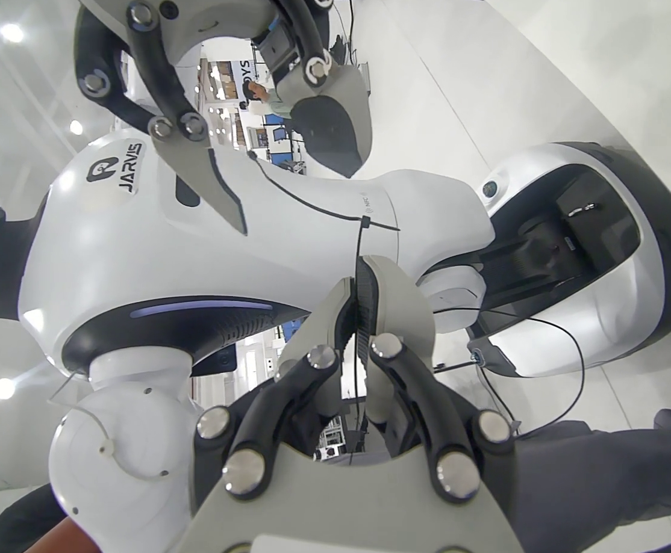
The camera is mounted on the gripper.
Out of the point at [444, 351] and the point at [230, 361], the one further from the camera is the point at [444, 351].
Along the camera's viewing axis, the point at [93, 162] is 27.9 cm out.
Measured from the camera, the point at [152, 375] is 27.4 cm away.
The range from the camera to the point at [548, 407] is 108.3 cm.
Measured in 3D, the distance from the point at [230, 361] to the point at [548, 407] is 123.4 cm.
